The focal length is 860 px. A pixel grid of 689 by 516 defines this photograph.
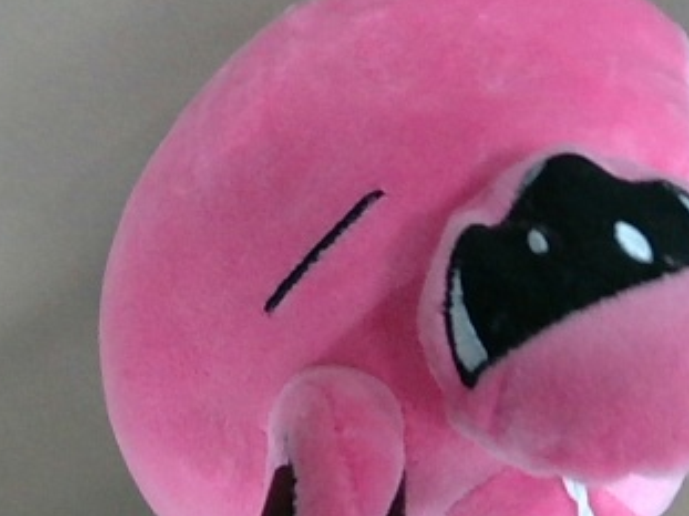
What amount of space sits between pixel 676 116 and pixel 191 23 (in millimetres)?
161

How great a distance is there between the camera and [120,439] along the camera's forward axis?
0.220 metres

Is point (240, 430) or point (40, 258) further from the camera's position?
point (40, 258)

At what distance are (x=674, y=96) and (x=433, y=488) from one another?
10.4 cm

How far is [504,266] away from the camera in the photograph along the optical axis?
15.5cm

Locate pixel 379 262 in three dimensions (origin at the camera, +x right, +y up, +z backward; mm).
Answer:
(8, -1, -178)

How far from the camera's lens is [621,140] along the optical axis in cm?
18.0

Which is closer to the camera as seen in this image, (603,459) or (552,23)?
(603,459)

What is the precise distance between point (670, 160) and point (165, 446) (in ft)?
0.438

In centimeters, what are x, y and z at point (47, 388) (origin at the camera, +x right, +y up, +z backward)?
(-11.2, -4.9, -33.6)

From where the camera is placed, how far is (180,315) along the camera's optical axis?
0.201 m

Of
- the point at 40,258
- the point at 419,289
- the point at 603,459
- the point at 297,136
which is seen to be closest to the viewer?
the point at 603,459

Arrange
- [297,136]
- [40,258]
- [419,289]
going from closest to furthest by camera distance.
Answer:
[419,289], [297,136], [40,258]

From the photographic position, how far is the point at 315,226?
186 mm

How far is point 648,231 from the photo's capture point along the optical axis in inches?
5.93

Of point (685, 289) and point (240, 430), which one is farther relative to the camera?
point (240, 430)

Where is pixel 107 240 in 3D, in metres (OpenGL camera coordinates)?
(-0.084, 0.007, -0.310)

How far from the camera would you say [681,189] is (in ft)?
0.531

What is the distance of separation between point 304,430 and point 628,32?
0.120 metres

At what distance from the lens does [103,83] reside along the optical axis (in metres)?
0.288

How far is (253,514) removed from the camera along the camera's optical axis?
19.8cm

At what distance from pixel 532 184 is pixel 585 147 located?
0.022m
